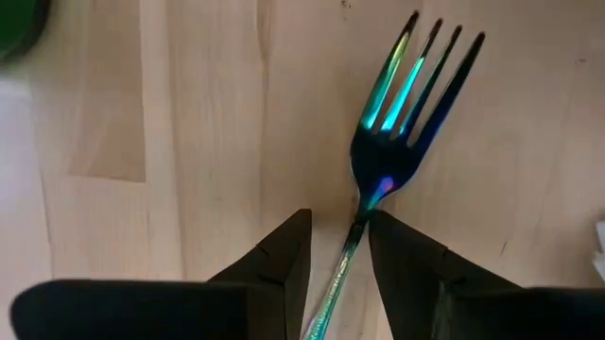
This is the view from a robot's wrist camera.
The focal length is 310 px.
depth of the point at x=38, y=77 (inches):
4
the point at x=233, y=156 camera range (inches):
4
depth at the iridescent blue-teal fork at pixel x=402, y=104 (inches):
4
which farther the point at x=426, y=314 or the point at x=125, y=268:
point at x=125, y=268
